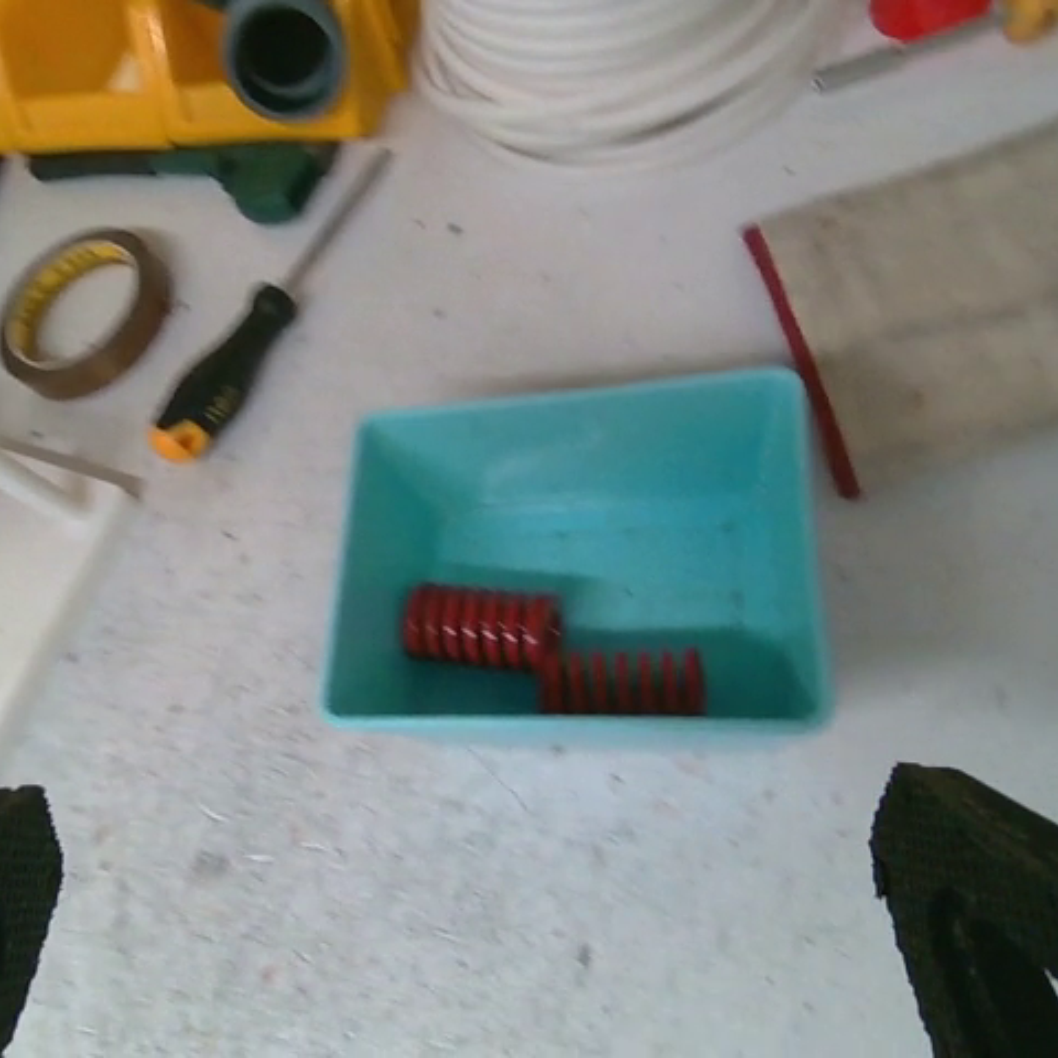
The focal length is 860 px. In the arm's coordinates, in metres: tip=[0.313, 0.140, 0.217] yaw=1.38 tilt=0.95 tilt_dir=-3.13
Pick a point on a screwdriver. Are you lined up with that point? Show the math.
Screwdriver: pixel (214, 386)
Where the gripper would land, going straight down: (635, 902)
Offset right in the picture ≈ -0.167 m
Offset up in the picture ≈ 0.216 m
Picture right, in the arm's axes = (cos(yaw), sin(yaw)) = (cos(1.38), sin(1.38)) = (0.190, 0.982)
Picture up, in the arm's axes = (-sin(yaw), cos(yaw)) = (-0.982, 0.190)
Move = offset right × picture right + offset up × picture up = -0.167 × (0.190, 0.982) + 0.216 × (-0.982, 0.190) = (-0.244, -0.123) m
New position = tip + move = (0.313, 0.140) + (-0.244, -0.123) = (0.069, 0.017) m
Distance to move = √((-0.244)² + (-0.123)²) = 0.273 m
Lined up (within 0.02 m)? 0.273 ≥ 0.02, so no
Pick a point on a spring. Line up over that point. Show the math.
Spring: pixel (470, 627)
Where the gripper would land, going straight down: (635, 902)
Offset right in the picture ≈ -0.045 m
Offset up in the picture ≈ 0.087 m
Picture right, in the arm's axes = (cos(yaw), sin(yaw)) = (cos(1.38), sin(1.38)) = (0.190, 0.982)
Picture up, in the arm's axes = (-sin(yaw), cos(yaw)) = (-0.982, 0.190)
Move = offset right × picture right + offset up × picture up = -0.045 × (0.190, 0.982) + 0.087 × (-0.982, 0.190) = (-0.094, -0.028) m
New position = tip + move = (0.313, 0.140) + (-0.094, -0.028) = (0.219, 0.112) m
Distance to move = √((-0.094)² + (-0.028)²) = 0.098 m
Lined up before moving (within 0.02 m)? 0.098 ≥ 0.02, so no
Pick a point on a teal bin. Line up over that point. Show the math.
Teal bin: pixel (651, 505)
Where the gripper would land, going straight down: (635, 902)
Offset right in the picture ≈ 0.018 m
Offset up in the picture ≈ 0.137 m
Picture right, in the arm's axes = (cos(yaw), sin(yaw)) = (cos(1.38), sin(1.38)) = (0.190, 0.982)
Picture up, in the arm's axes = (-sin(yaw), cos(yaw)) = (-0.982, 0.190)
Move = offset right × picture right + offset up × picture up = 0.018 × (0.190, 0.982) + 0.137 × (-0.982, 0.190) = (-0.131, 0.044) m
New position = tip + move = (0.313, 0.140) + (-0.131, 0.044) = (0.182, 0.184) m
Distance to move = √((-0.131)² + 0.044²) = 0.138 m
Lined up before moving (within 0.02 m)? 0.138 ≥ 0.02, so no
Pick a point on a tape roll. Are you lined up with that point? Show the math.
Tape roll: pixel (58, 375)
Where the gripper would land, going straight down: (635, 902)
Offset right in the picture ≈ -0.267 m
Offset up in the picture ≈ 0.248 m
Picture right, in the arm's axes = (cos(yaw), sin(yaw)) = (cos(1.38), sin(1.38)) = (0.190, 0.982)
Picture up, in the arm's axes = (-sin(yaw), cos(yaw)) = (-0.982, 0.190)
Move = offset right × picture right + offset up × picture up = -0.267 × (0.190, 0.982) + 0.248 × (-0.982, 0.190) = (-0.294, -0.215) m
New position = tip + move = (0.313, 0.140) + (-0.294, -0.215) = (0.019, -0.075) m
Distance to move = √((-0.294)² + (-0.215)²) = 0.364 m
Lined up (within 0.02 m)? 0.364 ≥ 0.02, so no
